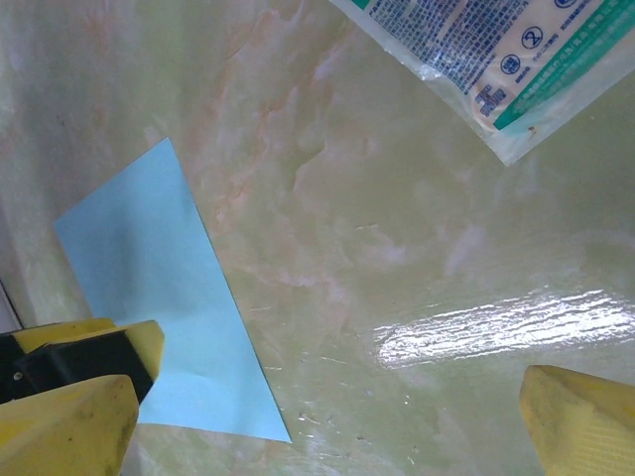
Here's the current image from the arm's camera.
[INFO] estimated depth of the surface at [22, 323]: 0.47 m
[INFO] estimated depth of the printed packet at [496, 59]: 0.11 m
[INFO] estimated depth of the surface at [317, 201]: 0.17 m
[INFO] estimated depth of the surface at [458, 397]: 0.16 m
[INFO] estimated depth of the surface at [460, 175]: 0.14 m
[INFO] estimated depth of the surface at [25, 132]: 0.32 m
